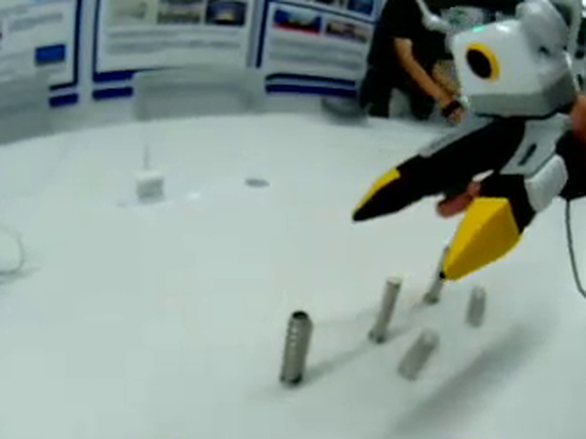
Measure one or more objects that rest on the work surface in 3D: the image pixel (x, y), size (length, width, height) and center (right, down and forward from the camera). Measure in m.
- metal cylinder: [299, 332]; [0.014, 0.013, 0.056]; [0.000, 0.084, 0.225] m

